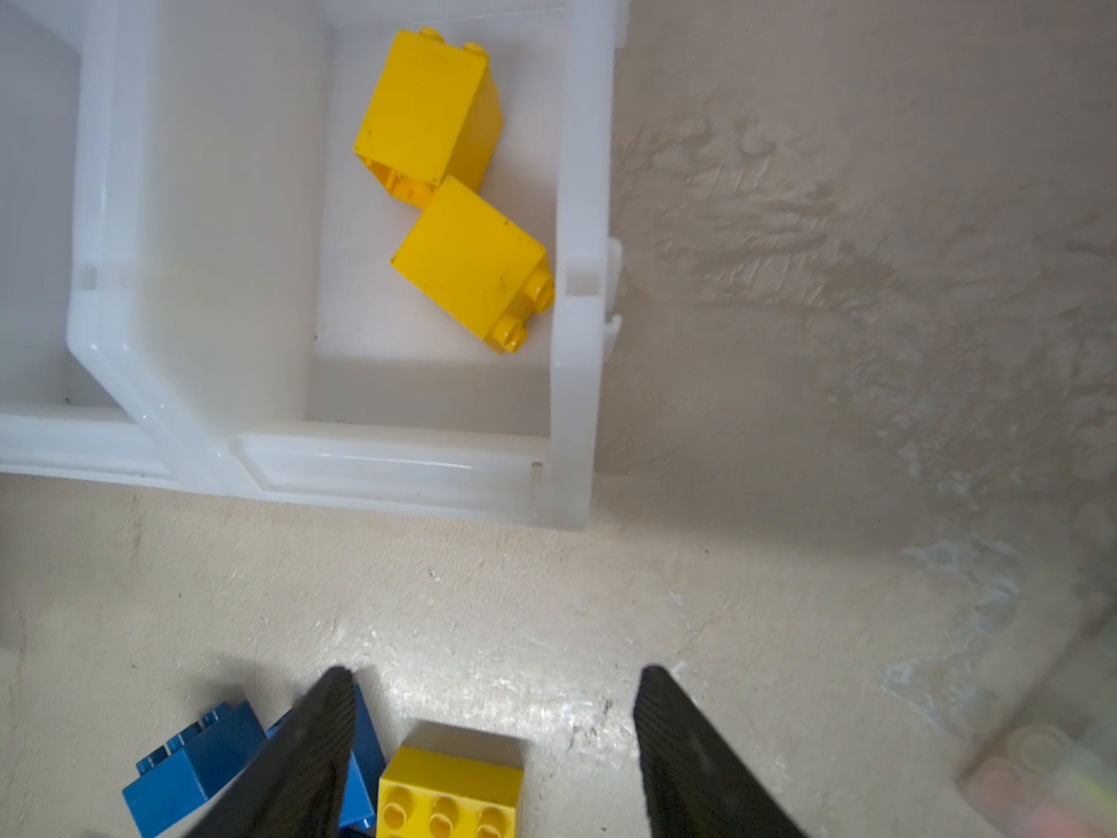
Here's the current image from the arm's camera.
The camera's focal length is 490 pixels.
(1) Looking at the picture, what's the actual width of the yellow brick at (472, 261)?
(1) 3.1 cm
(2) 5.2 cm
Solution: 1
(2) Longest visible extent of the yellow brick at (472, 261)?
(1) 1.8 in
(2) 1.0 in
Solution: 1
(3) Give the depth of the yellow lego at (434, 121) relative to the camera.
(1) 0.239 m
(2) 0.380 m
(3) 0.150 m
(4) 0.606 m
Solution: 3
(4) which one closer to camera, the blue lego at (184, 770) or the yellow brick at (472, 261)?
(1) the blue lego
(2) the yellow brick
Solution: 2
